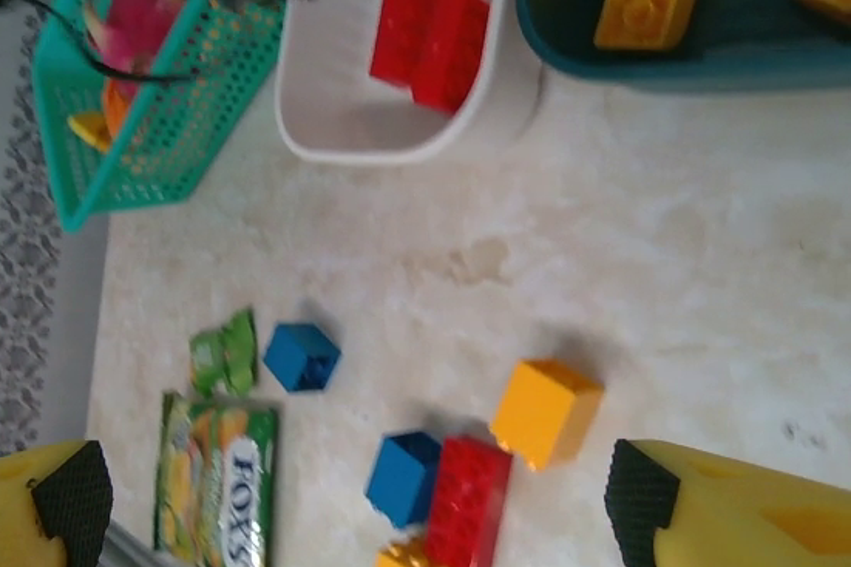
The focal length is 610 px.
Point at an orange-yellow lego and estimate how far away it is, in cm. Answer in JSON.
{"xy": [547, 411], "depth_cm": 26.9}
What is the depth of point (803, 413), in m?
0.229
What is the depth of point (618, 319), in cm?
28.2
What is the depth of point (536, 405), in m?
0.273
